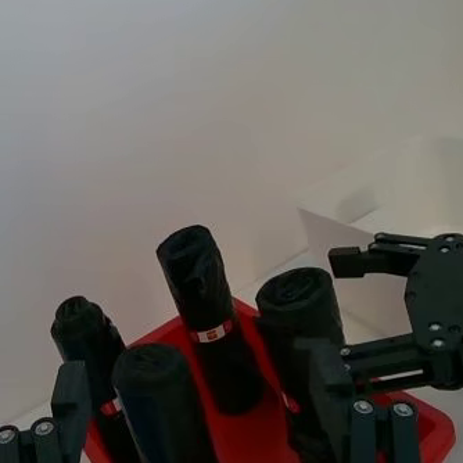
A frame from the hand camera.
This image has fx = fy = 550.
Operator: Whats the length of the black cylinder at pixel (189, 255)
I need it in m.
Robot: roughly 0.159 m
Operator: I'm curious how wide the black cylinder at pixel (189, 255) is. I need it in m.
Robot: roughly 0.039 m
Operator: Depth comparison between the white box at pixel (426, 186) and the black cylinder at pixel (189, 255): which is farther?
Robot: the white box
Operator: Distance from the white box at pixel (426, 186) to the black cylinder at pixel (189, 255) (m)?
Robot: roughly 0.343 m
